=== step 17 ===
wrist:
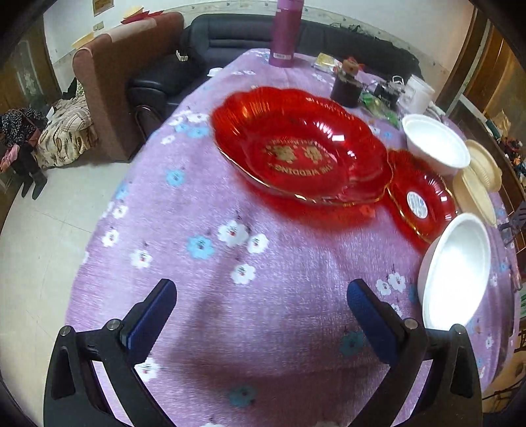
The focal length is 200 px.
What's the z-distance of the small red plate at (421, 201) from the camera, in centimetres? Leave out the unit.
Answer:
22.9
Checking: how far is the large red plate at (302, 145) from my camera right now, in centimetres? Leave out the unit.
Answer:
24.3
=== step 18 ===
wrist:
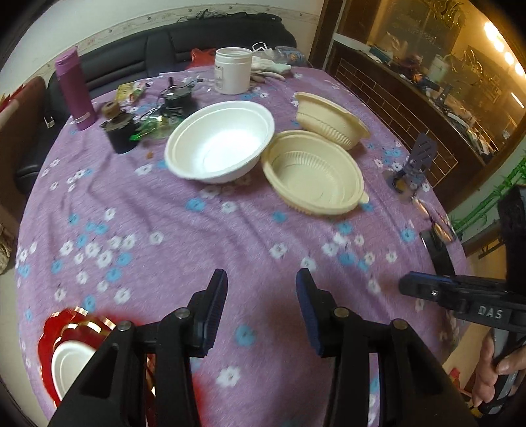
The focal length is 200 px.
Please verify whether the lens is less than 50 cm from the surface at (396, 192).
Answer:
yes
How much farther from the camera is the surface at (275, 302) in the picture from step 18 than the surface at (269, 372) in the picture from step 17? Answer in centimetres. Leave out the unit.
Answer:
8.8
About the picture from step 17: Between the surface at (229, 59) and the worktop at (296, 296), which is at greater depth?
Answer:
surface at (229, 59)
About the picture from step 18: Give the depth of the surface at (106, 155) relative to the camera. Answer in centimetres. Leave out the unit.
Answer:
27.8
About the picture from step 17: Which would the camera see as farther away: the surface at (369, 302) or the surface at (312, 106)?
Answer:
surface at (312, 106)
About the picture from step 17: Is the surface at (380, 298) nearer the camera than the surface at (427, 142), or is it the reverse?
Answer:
surface at (380, 298)
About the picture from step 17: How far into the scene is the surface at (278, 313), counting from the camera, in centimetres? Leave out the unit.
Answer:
14.7
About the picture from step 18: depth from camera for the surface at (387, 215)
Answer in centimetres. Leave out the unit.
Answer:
28.5
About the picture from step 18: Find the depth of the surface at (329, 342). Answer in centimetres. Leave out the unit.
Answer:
6.4
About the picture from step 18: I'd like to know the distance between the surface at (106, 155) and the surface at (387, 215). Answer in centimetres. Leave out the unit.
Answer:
50.7
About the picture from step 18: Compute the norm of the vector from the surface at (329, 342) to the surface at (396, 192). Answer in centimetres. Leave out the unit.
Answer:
36.2
